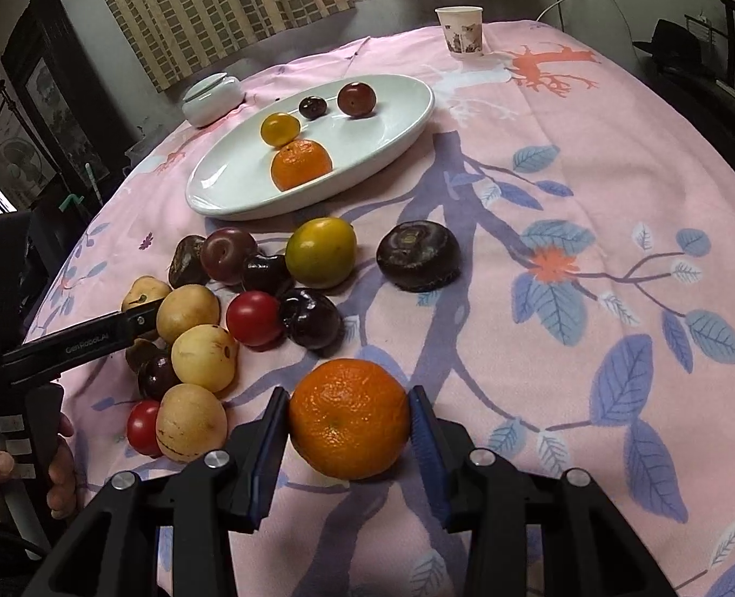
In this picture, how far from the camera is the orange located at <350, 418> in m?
approximately 0.101 meters
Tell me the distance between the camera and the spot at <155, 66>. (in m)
approximately 0.951 meters
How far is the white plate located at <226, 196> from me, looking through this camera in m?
approximately 0.292 meters
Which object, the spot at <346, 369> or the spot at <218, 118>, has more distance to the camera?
the spot at <218, 118>
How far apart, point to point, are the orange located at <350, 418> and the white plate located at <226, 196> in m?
approximately 0.270 meters
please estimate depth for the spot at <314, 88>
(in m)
approximately 0.358 meters
